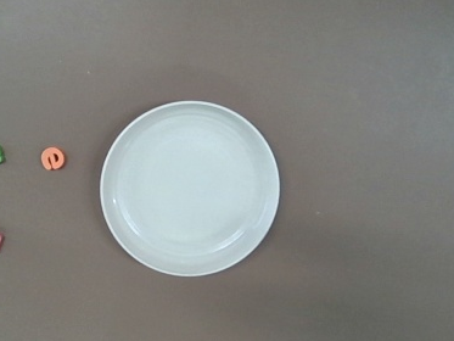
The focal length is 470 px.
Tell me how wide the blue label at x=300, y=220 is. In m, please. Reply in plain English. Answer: I can't see the blue label here.
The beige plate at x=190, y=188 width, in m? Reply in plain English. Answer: Somewhere near 0.200 meters.
